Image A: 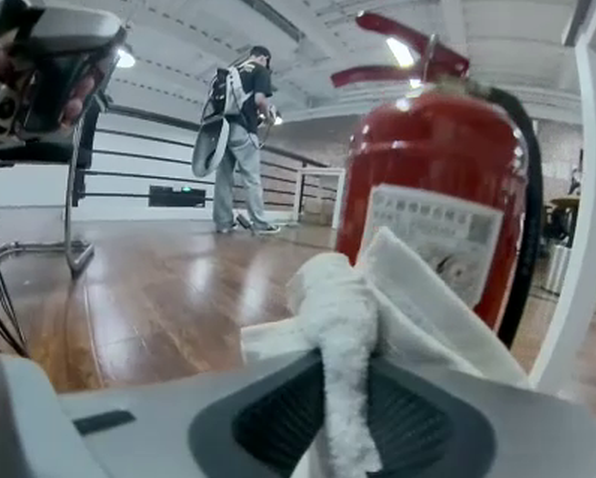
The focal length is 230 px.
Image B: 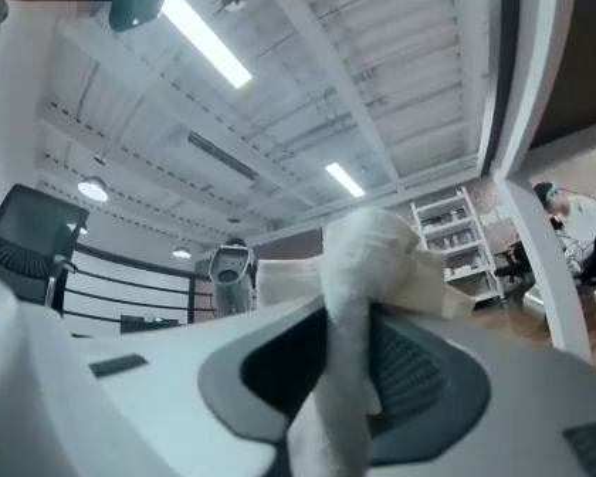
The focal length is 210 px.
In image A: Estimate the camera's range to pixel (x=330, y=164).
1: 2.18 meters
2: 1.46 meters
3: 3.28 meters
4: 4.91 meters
4
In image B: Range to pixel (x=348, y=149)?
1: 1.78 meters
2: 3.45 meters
2
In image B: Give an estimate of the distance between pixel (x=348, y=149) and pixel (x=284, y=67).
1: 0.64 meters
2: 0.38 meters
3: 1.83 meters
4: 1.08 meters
3
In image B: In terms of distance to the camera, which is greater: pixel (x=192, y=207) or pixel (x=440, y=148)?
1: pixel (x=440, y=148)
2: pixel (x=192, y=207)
2
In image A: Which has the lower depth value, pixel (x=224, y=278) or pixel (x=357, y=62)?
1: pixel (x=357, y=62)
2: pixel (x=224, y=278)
2
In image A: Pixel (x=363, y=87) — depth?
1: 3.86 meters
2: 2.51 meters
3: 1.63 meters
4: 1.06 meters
1
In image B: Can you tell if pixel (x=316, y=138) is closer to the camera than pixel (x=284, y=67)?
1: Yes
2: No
2
